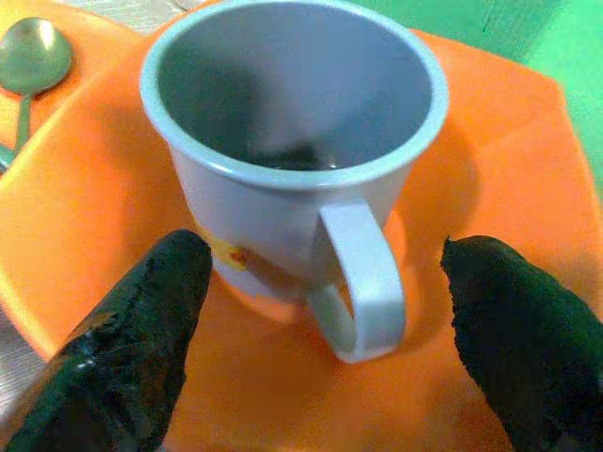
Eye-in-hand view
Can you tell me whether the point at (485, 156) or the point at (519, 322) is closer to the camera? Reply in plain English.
Going with the point at (519, 322).
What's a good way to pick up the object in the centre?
Grip it gently by its handle
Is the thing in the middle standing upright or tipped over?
Standing upright
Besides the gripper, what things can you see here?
A mug, an orange plate and a spoon
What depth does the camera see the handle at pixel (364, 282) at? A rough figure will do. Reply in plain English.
Around 9 centimetres.
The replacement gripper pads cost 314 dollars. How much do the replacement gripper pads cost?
The replacement gripper pads cost 314 dollars.
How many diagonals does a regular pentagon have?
Five diagonals
